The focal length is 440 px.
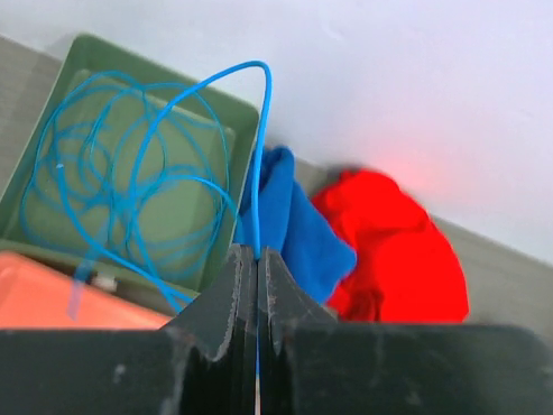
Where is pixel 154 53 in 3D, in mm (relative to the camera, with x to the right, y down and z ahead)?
(-109, -138, 387)

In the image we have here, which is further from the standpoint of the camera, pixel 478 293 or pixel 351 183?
pixel 478 293

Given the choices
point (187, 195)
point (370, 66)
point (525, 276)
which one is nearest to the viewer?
point (370, 66)

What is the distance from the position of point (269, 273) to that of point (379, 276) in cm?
34.7

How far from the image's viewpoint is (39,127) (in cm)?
36.2

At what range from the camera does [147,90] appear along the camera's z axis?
0.434m

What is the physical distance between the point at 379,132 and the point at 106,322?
308mm

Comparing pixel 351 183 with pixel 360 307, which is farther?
pixel 351 183

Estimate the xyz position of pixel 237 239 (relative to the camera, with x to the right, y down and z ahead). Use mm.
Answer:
(-36, 29, 405)

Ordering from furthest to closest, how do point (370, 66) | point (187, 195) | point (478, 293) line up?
point (478, 293)
point (187, 195)
point (370, 66)

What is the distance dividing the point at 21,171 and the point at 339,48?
27.0 centimetres

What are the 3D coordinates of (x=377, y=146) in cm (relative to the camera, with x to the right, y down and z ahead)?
(10.4, -6.3, 45.8)

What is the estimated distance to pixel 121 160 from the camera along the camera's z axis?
0.418 meters

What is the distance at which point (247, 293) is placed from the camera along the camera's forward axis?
9.9 centimetres

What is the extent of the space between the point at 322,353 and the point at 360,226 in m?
0.450

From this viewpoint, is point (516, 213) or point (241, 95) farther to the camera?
point (516, 213)

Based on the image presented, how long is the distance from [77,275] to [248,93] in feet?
0.721

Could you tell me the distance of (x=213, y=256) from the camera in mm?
421

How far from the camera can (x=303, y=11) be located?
1.016 ft

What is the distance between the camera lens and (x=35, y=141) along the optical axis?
14.39 inches

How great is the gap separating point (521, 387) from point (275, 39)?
341 mm

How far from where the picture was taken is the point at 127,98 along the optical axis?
434 millimetres

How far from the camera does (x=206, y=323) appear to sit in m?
0.081
